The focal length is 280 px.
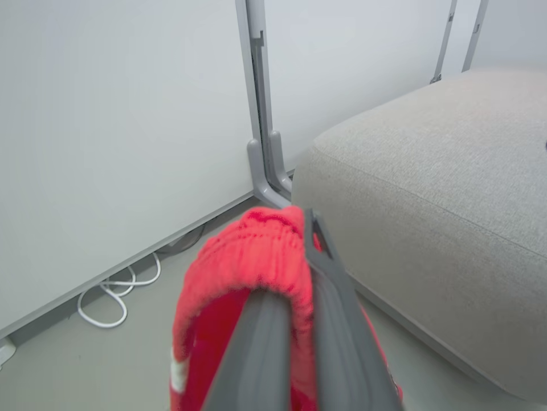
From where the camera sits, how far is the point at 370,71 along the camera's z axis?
971 mm

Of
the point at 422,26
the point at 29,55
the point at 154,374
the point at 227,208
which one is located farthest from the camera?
the point at 422,26

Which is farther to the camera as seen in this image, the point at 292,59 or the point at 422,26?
the point at 422,26

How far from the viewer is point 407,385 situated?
49.4cm

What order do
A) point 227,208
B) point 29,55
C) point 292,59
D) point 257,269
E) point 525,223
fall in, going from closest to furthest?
point 257,269, point 525,223, point 29,55, point 292,59, point 227,208

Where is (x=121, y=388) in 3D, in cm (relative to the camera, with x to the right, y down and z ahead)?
(-28.8, 34.8, 56.2)

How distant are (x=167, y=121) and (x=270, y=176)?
14.54 inches

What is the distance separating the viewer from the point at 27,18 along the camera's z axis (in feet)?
1.39

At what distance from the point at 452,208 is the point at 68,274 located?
749 mm

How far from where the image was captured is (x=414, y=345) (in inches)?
21.11

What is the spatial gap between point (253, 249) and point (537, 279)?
374 millimetres

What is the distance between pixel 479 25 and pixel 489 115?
962 millimetres

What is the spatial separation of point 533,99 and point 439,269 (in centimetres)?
51.4

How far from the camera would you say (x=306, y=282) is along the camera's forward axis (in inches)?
2.74

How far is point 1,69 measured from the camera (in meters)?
0.43

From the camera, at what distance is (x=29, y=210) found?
1.780 feet

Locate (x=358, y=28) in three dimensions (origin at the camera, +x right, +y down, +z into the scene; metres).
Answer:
(0.270, -0.565, 0.839)

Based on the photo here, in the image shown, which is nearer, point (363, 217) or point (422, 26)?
point (363, 217)

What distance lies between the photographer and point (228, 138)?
2.432 ft

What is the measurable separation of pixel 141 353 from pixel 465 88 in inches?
37.92

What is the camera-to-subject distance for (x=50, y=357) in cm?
62.6

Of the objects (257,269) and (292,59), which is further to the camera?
(292,59)

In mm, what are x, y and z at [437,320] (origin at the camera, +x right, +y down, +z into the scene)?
(253, 178, 404)
